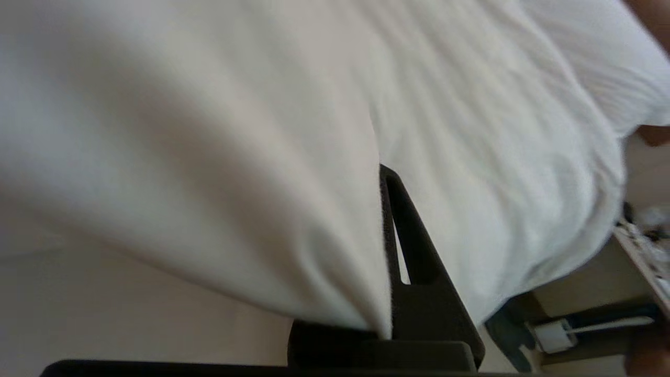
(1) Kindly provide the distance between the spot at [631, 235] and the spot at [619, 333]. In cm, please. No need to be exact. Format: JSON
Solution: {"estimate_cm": 47}
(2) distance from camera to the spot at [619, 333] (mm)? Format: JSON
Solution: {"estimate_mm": 1479}
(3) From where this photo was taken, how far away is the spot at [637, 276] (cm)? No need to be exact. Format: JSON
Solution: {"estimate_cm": 136}
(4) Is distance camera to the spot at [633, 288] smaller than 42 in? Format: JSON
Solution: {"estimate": false}
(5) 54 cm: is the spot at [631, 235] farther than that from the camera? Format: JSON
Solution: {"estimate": true}
